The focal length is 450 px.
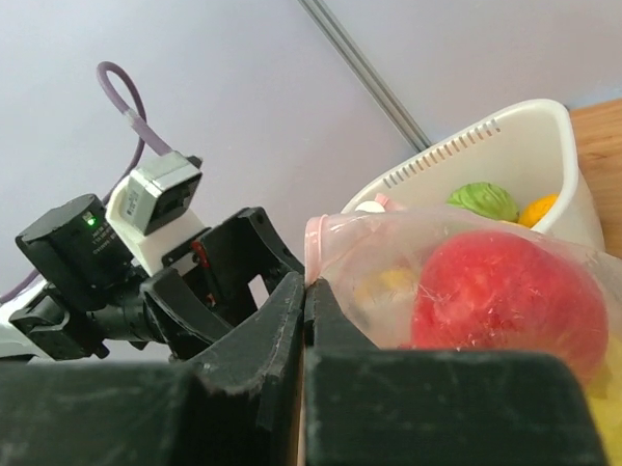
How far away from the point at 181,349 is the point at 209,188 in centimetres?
63.1

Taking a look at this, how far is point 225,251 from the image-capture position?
311 mm

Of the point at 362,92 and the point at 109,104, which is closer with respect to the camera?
the point at 109,104

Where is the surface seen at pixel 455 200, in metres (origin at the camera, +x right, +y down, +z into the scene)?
(0.188, -0.042, 0.573)

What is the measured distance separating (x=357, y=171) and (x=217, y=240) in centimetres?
74.3

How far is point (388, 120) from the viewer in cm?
105.7

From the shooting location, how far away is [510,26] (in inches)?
28.19

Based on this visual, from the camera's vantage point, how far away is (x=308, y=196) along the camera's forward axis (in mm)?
962

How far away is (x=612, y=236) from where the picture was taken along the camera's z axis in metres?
0.484

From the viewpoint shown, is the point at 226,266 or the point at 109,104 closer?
the point at 226,266

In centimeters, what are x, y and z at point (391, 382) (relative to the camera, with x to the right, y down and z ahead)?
(0.6, 1.1, 3.3)

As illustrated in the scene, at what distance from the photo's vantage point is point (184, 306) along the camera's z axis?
25.5cm

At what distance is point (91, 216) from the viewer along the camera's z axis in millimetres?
311

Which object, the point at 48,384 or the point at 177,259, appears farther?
the point at 177,259

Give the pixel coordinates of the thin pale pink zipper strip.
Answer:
[315, 234]

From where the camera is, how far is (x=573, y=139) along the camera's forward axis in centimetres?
41.5

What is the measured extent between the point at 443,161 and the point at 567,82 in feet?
1.014
